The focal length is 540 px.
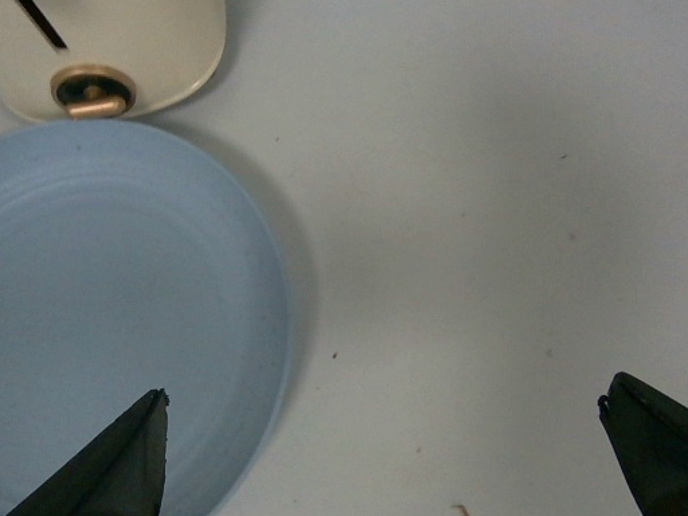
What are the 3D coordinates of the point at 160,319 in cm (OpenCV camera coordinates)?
(-9.4, 3.1, 27.0)

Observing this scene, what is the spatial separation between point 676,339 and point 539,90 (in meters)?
0.156

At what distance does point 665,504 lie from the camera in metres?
0.084

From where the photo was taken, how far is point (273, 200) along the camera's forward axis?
29.5 cm

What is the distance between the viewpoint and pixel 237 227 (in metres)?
0.271

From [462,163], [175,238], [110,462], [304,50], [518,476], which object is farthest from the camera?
[304,50]

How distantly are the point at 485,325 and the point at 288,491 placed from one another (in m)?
0.128

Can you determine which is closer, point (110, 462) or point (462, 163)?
point (110, 462)

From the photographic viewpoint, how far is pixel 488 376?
0.268 m

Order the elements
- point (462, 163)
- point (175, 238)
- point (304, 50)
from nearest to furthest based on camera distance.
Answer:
point (175, 238) < point (462, 163) < point (304, 50)

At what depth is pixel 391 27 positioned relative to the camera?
13.15 inches

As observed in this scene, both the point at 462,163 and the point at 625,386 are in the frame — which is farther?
the point at 462,163

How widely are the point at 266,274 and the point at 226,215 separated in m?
0.039

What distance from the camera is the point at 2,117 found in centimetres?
31.5

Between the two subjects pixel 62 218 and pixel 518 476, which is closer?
pixel 518 476

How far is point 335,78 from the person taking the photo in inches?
12.66

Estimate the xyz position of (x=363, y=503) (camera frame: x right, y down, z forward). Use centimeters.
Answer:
(0.9, 11.6, 25.0)

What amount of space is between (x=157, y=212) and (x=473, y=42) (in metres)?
0.214

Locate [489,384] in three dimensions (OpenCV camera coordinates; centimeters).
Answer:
(7.2, 6.3, 26.7)

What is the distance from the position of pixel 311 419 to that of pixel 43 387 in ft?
0.447

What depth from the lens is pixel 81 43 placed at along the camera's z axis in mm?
235

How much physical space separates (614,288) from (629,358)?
36 mm

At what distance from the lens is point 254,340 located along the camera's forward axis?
0.262 m
